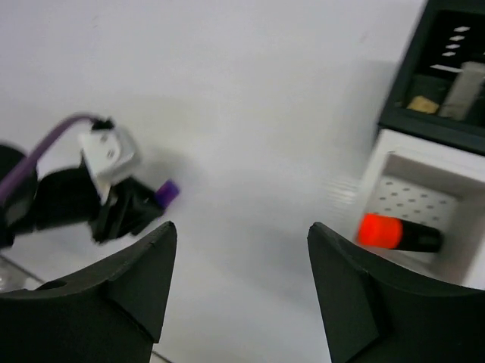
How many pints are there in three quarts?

There are six pints in three quarts.

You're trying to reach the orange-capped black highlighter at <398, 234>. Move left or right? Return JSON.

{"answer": "right"}

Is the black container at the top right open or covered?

Open at the top

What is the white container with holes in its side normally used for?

It is normally used for storing and organising small items.

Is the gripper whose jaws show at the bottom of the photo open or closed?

The gripper is open, with a clear gap between its jaws.

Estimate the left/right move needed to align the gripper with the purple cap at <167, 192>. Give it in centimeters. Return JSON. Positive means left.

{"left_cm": 10.8}

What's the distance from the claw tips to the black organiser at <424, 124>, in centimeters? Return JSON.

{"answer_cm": 15.7}

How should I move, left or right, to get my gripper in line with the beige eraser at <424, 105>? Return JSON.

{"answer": "right"}

